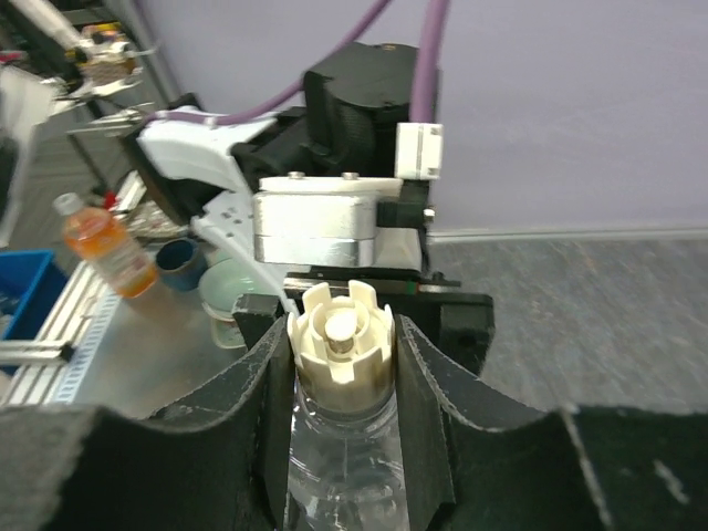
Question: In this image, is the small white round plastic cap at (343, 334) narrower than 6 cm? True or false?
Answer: True.

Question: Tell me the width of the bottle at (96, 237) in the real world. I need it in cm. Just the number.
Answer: 7.4

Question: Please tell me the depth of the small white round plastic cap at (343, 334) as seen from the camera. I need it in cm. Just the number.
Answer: 11.9

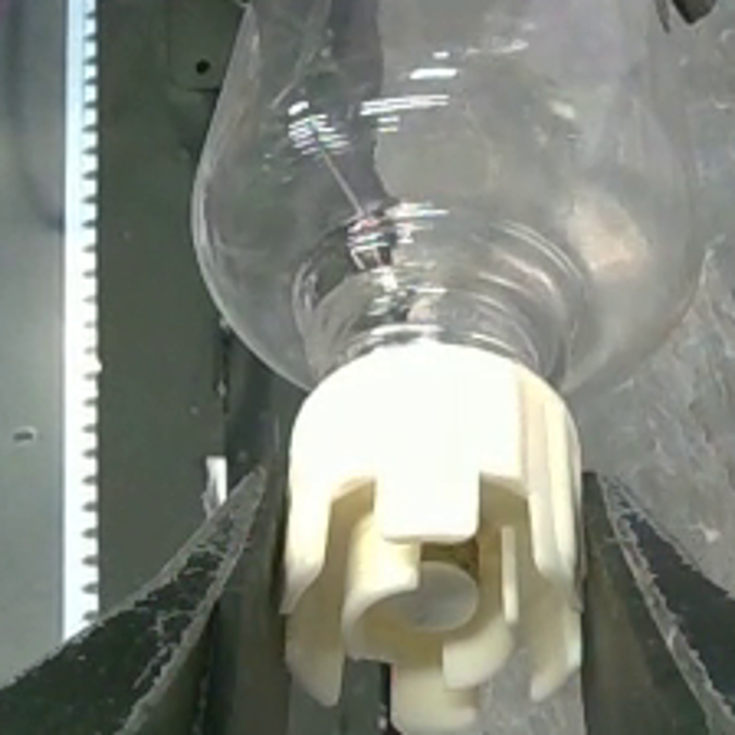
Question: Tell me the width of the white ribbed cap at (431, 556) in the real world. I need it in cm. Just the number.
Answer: 2.8

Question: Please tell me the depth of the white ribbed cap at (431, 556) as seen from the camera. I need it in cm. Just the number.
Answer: 12.4

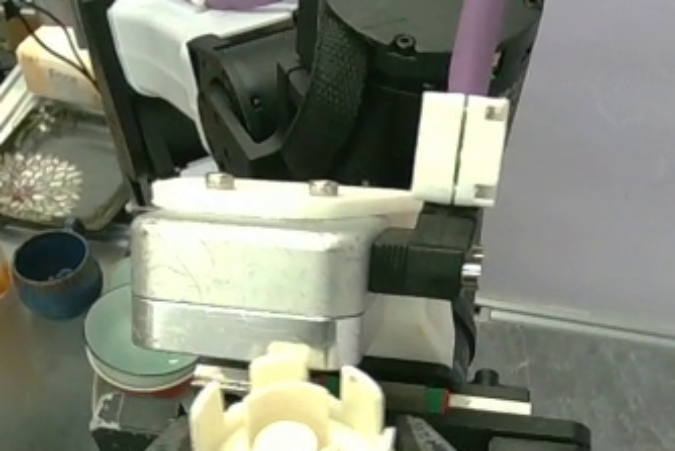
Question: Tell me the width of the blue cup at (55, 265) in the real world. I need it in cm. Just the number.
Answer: 8.0

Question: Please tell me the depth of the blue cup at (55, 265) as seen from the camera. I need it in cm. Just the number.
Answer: 82.0

